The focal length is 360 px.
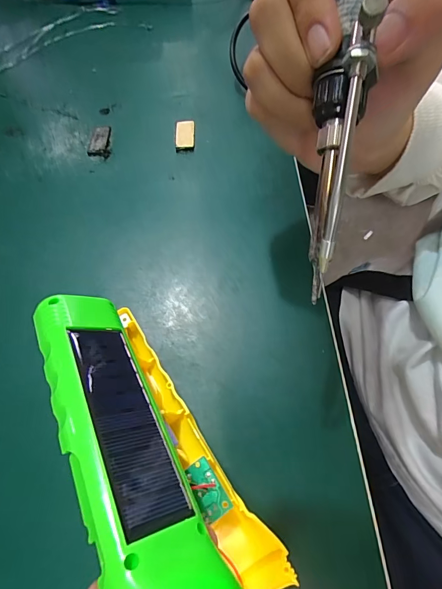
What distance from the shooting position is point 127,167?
0.29 meters

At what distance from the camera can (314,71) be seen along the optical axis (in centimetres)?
13.6

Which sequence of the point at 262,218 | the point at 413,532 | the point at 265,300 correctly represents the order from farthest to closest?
the point at 413,532 > the point at 262,218 > the point at 265,300

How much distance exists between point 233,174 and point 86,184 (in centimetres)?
11.8

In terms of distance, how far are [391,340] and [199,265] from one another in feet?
0.57

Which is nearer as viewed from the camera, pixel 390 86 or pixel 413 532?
pixel 390 86

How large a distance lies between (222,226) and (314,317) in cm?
9.5

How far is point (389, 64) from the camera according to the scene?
130mm

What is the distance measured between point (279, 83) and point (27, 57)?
326 millimetres

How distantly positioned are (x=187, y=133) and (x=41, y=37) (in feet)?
0.65

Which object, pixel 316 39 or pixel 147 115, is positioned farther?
pixel 147 115

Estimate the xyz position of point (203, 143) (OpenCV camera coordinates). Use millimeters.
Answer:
(-15, -127, 297)

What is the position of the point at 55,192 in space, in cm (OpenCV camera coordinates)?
(-13.2, -8.2, 28.2)

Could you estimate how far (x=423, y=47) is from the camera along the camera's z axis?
0.13 metres

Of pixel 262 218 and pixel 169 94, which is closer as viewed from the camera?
pixel 262 218

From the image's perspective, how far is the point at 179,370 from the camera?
8.58 inches

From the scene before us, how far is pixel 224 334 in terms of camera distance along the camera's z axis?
22.8 cm

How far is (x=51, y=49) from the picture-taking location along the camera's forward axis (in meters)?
0.35

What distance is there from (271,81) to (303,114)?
20 millimetres

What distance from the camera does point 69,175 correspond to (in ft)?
0.95

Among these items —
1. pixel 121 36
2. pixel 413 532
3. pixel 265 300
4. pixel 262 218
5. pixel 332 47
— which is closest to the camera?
pixel 332 47

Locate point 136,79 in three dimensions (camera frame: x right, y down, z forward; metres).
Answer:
(-0.079, -0.202, 0.332)

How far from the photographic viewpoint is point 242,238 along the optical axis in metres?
0.26
